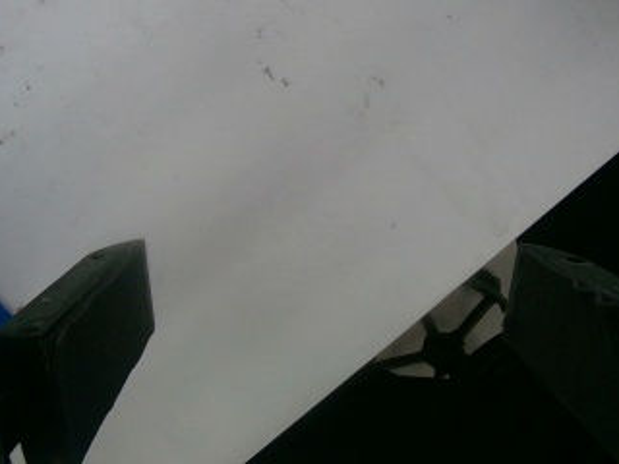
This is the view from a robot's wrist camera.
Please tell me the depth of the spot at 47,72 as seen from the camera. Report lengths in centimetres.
It's 20.6 cm away.

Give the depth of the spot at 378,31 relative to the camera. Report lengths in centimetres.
Close to 23.0 cm.

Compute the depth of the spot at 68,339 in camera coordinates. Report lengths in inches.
Roughly 2.5 in.

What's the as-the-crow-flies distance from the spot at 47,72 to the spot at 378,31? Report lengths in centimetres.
approx 17.5 cm

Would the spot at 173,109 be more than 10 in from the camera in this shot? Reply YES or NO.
NO

